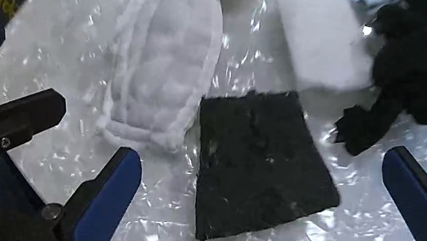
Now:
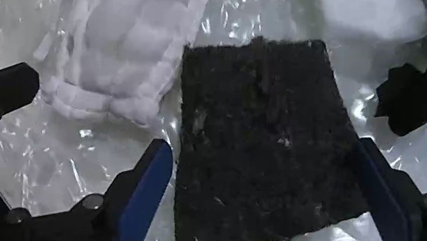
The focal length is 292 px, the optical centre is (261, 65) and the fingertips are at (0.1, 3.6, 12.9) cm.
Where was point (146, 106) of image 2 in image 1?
[175, 138]
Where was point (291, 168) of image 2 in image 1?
[275, 178]
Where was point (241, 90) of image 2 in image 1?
[241, 126]
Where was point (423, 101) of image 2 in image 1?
[369, 131]
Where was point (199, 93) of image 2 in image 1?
[212, 129]
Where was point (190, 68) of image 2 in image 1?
[205, 112]
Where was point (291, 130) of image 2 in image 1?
[275, 152]
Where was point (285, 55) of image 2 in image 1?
[270, 102]
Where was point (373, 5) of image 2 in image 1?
[332, 64]
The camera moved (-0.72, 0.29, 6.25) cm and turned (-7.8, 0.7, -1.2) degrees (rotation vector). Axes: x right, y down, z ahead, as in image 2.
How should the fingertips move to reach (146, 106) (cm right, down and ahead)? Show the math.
Match in image 1: (175, 138)
Lens distortion: small
Without the rotation = (175, 138) rotated by (7.8, -0.7, 1.2) degrees = (172, 95)
Shift in x = 172 - 146 = 26 px
Pixels from centre = 172 - 261 = -89 px
Depth = (focal length × move right - pixels from centre × move ahead) / shift = (292 × (-0.72) - (-89) × 6.25) / 26 = (-210.24 - (-556.25)) / 26 = 346.01 / 26 = 13.3 cm
Right of the camera ≈ -5.6 cm
Down from the camera ≈ 2.0 cm
Offset = (right, down, depth) - fingertips = (-5.6, 2.0, 13.3) - (0.1, 3.6, 12.9) = (-5.7, -1.6, 0.4) cm
Would closing now pinch that exact spot? no
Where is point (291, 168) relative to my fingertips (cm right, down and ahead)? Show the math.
Match in image 1: (275, 178)
Lens distortion: too large to triangulate
Depth ≈ 11.4 cm
Right of the camera ≈ 1.2 cm
Down from the camera ≈ 4.2 cm
Offset = (right, down, depth) - fingertips = (1.2, 4.2, 11.4) - (0.1, 3.6, 12.9) = (1.1, 0.6, -1.5) cm
Would closing now pinch that exact spot? yes
